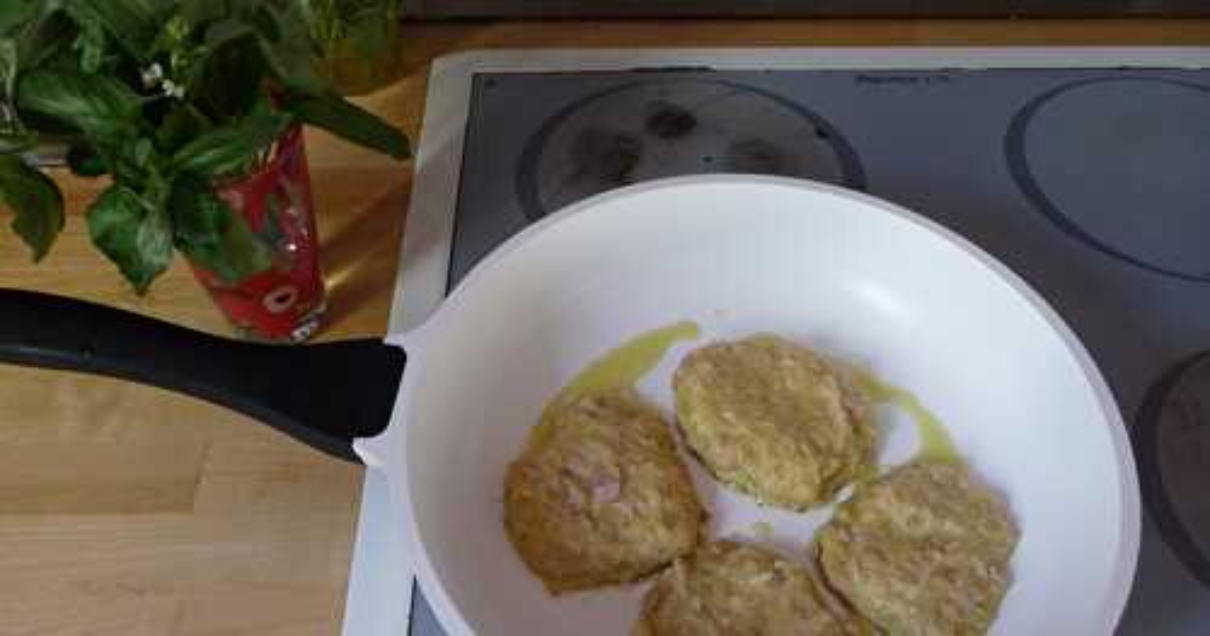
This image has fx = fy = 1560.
Prompt: For the spot at pixel x=799, y=83 and the golden brown fritter at x=601, y=494, which is farther from the camera?
Response: The spot at pixel x=799, y=83.

Prompt: Is the green basil leaf at x=349, y=122 at a shallower depth than the spot at pixel x=528, y=129? Write 1 for yes and 0 for no.
Response: 1

Prompt: Between the spot at pixel x=799, y=83 and the green basil leaf at x=349, y=122, what's the distance (centimetres)?
Response: 27.1 centimeters.

Prompt: the red container at x=289, y=243 further than 39 centimeters from cam
Write 1 for yes and 0 for no.
Response: 1

Prompt: How far off is the spot at pixel x=700, y=322 from whoever took this picture (centimetres)?
Response: 72.2 centimeters.

Prompt: what is distance of the spot at pixel x=1078, y=378 to the camera
Report lengths in centimetres.
Response: 64.0 centimeters.

Prompt: Roughly how far is the golden brown fritter at x=601, y=494 from the red container at x=289, y=243 in the actual scene (centimetres)?
Response: 17.4 centimeters.

